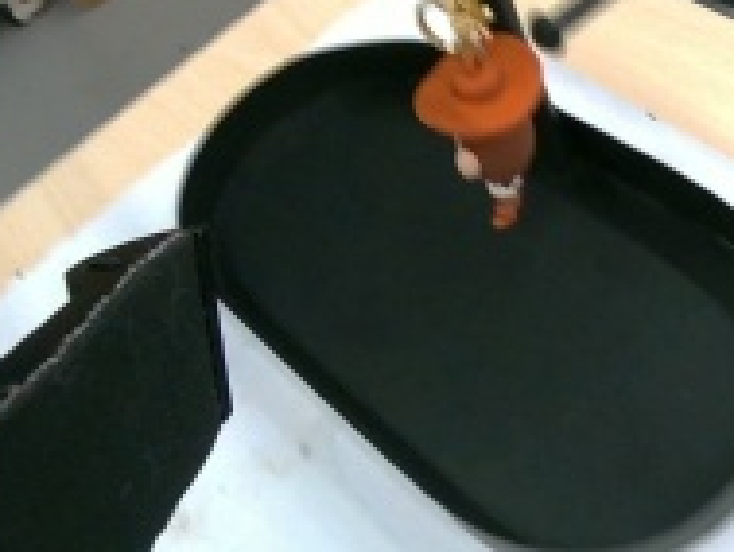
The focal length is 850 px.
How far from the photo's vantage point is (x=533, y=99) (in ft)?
0.79

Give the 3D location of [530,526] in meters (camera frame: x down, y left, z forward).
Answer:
(0.088, -0.057, 0.295)

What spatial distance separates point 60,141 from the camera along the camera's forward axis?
1.57 meters

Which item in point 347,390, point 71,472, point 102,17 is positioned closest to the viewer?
point 71,472

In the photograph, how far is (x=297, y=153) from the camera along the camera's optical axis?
439mm

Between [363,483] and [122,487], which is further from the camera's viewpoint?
[363,483]

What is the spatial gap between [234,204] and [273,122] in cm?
4.9

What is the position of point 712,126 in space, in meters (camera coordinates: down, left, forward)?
(-0.070, -0.162, 0.372)

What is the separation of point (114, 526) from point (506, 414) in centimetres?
25.5

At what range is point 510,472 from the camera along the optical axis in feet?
1.01

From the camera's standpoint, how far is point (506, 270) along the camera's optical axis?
35.4 centimetres

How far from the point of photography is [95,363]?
0.251 feet

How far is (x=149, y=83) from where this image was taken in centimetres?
158.2

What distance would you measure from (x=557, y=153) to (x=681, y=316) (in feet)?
0.30

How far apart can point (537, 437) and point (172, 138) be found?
11.70 inches

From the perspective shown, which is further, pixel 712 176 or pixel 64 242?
pixel 64 242

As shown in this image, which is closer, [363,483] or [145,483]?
[145,483]

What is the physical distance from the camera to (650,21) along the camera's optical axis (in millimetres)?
422

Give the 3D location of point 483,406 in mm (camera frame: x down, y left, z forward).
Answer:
(50, -46, 326)

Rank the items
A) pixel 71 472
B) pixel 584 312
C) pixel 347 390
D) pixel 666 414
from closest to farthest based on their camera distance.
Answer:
1. pixel 71 472
2. pixel 666 414
3. pixel 584 312
4. pixel 347 390

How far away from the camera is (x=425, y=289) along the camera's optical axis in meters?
0.36

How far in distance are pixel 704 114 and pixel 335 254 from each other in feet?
0.61

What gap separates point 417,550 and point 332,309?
0.372ft
